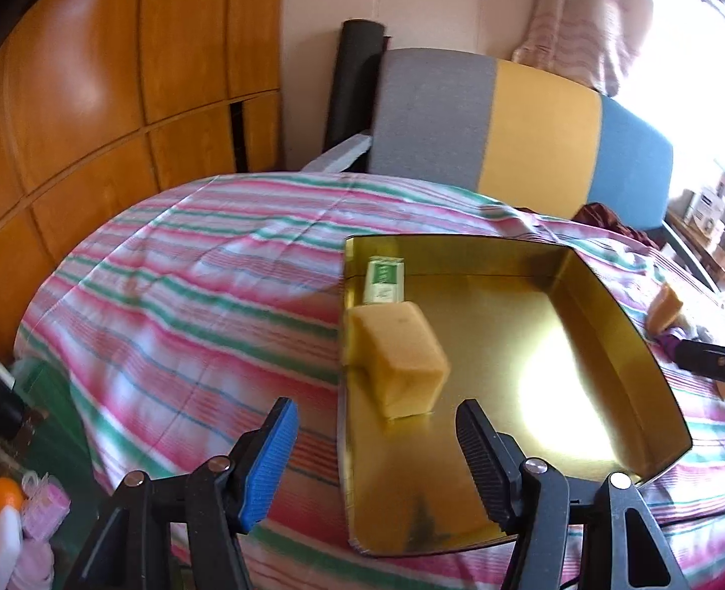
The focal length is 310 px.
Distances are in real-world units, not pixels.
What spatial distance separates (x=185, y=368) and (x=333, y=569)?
8.11 inches

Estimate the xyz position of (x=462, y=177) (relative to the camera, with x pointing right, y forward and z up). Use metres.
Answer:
(0.321, 0.922, 0.388)

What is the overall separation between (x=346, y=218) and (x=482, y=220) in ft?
0.703

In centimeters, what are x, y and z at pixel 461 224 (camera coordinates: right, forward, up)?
(14.7, 43.9, 10.7)

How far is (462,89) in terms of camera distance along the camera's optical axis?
0.794m

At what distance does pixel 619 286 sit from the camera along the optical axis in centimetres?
34.6

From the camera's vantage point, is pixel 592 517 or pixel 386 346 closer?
pixel 592 517

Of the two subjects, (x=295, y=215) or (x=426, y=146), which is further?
(x=426, y=146)

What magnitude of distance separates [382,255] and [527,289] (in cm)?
17.7

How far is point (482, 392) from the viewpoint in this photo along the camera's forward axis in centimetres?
22.7

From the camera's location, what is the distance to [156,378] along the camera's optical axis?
0.230 m

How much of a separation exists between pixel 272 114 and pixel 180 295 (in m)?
1.139

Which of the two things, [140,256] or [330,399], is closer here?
[330,399]

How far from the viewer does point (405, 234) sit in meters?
0.313

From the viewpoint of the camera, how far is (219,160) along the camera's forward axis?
93.2 cm

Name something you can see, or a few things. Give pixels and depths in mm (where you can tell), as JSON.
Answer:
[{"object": "yellow sponge block", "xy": [401, 359], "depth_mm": 183}, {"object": "gold tray", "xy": [624, 321], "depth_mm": 223}, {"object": "orange ball", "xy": [4, 492]}, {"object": "striped tablecloth", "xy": [193, 291], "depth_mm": 322}]

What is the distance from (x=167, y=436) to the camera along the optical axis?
189mm

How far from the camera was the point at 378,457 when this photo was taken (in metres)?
0.189
